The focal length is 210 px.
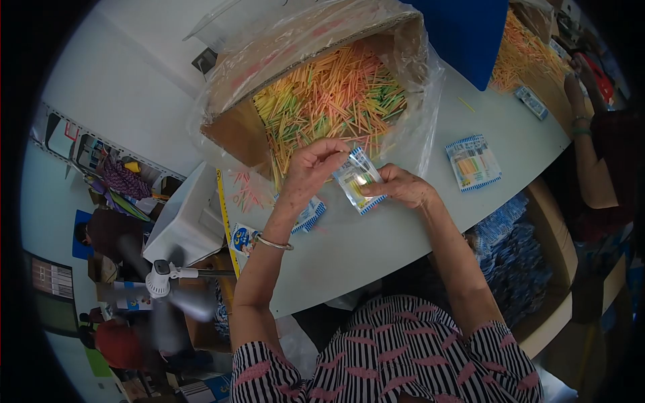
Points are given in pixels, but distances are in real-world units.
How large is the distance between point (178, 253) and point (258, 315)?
0.552m

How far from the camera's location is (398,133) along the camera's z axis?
1.262 feet

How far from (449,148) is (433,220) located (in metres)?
0.167

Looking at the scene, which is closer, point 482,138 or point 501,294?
point 482,138

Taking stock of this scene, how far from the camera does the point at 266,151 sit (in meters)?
0.449

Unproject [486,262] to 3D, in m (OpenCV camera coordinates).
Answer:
(0.442, 0.155, 0.477)

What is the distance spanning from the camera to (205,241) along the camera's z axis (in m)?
0.670

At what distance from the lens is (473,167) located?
33.6 centimetres

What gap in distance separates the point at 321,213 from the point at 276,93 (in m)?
0.354

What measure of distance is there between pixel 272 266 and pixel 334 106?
1.230 ft

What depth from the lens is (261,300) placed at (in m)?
0.308

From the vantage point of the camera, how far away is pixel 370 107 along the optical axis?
0.429m

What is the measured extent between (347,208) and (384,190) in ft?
0.367

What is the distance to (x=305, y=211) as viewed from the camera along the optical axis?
1.392 ft

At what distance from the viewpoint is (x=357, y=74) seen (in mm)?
424

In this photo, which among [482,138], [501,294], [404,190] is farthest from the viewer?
[501,294]

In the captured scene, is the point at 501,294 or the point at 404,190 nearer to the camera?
the point at 404,190

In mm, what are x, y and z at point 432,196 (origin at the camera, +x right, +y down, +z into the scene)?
(155, -22, 308)

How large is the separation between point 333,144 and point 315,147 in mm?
25

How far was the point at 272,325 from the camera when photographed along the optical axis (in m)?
0.304

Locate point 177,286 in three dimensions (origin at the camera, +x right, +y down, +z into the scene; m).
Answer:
(-0.840, 0.400, 0.791)

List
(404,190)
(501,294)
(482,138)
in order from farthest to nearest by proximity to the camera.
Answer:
(501,294)
(482,138)
(404,190)
